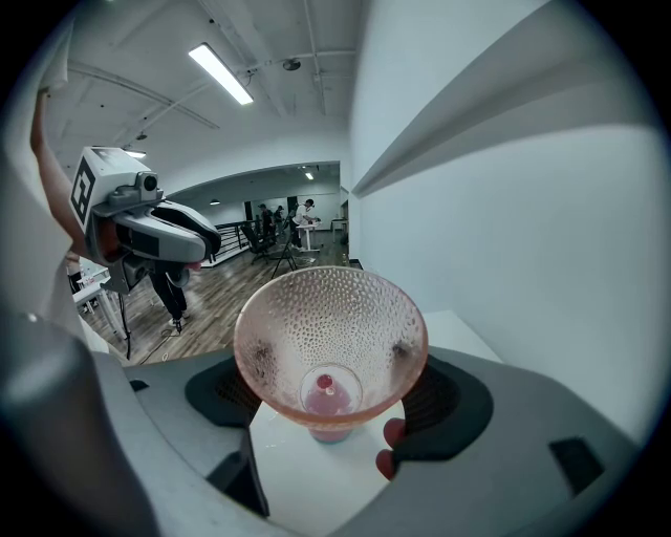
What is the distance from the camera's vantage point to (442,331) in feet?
1.38

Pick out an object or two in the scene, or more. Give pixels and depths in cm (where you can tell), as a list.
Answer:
- bead [325, 383]
- cup [333, 315]: 8.9 cm

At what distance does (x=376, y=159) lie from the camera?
3.415 ft

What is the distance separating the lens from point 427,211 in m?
0.75

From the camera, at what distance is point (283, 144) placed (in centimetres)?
278.9

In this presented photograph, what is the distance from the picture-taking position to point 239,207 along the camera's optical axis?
15.730ft

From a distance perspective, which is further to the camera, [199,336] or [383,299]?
[199,336]

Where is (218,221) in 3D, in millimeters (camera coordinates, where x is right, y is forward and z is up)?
(-4037, 4882, 1590)

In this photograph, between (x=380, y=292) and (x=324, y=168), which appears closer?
(x=380, y=292)

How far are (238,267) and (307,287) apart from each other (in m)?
4.25

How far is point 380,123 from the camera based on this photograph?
0.83 metres

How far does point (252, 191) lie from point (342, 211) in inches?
134.62

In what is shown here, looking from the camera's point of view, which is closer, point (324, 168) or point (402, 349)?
point (402, 349)

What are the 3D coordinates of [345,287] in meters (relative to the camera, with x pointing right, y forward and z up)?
(0.008, 0.089, -0.012)

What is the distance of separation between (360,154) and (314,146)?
5.748 feet

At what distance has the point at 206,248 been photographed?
121 millimetres

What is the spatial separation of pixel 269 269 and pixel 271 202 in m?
3.19

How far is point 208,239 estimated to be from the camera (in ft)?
0.43
